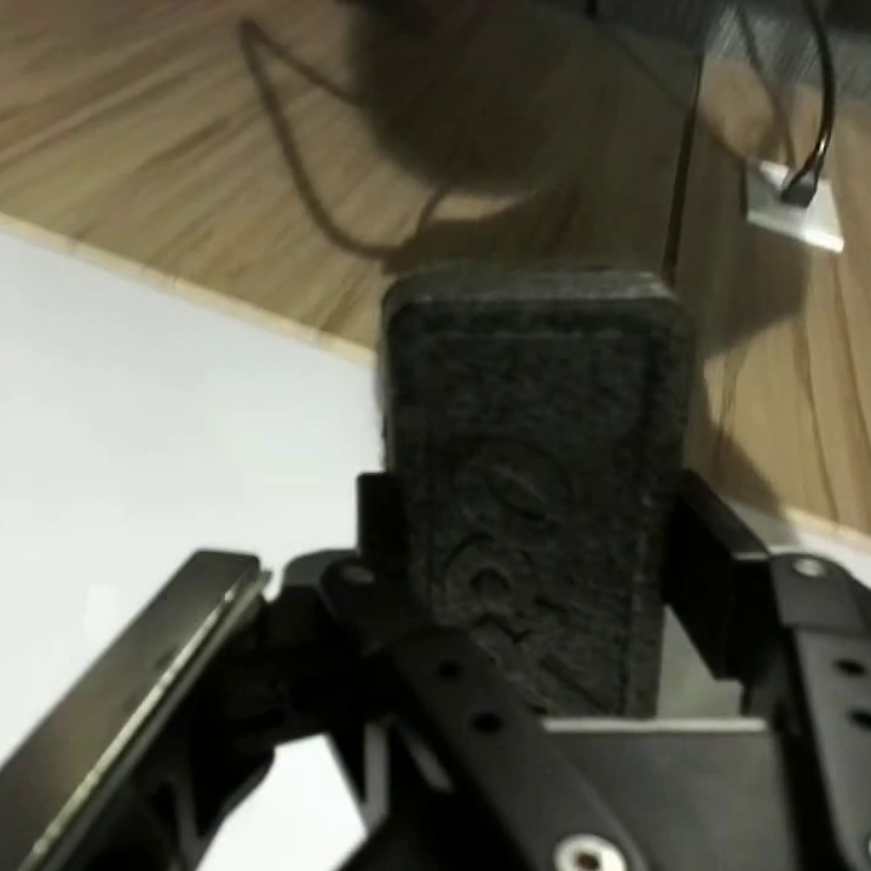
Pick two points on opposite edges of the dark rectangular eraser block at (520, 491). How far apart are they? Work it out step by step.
Real size ≈ 4.8 cm
Edge pixels: (402, 491), (672, 491)
Size in the image = 672 - 402 = 270 px
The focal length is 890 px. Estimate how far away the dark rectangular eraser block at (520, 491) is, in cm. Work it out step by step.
Distance = focal length × real size / size in the image = 890 × 4.8 / 270 = 15.8 cm
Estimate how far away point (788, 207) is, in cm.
81.2
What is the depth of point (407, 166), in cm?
71.1
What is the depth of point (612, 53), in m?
1.08
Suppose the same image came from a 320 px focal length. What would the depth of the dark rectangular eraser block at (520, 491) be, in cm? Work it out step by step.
Distance = focal length × real size / size in the image = 320 × 4.8 / 270 = 5.7 cm
